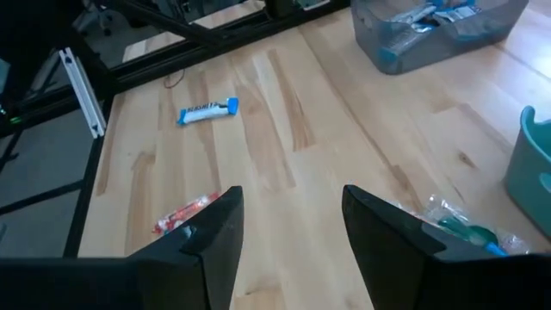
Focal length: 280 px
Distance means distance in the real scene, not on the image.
the point at (112, 241) to the point at (114, 45) dist: 291.5 cm.
the point at (523, 46) distance to camera: 35.4 cm.
line length the point at (523, 46) to the point at (114, 26): 354.8 cm.
closer one (the point at (207, 114), the point at (114, 26)): The point at (207, 114).
lens-to-point at (112, 241) distance: 33.0 cm.
the point at (19, 208) camera range: 160.7 cm.
depth order the point at (114, 45) vs the point at (203, 171) - farther: The point at (114, 45).
measured distance the point at (207, 114) to the point at (203, 171): 10.0 cm.
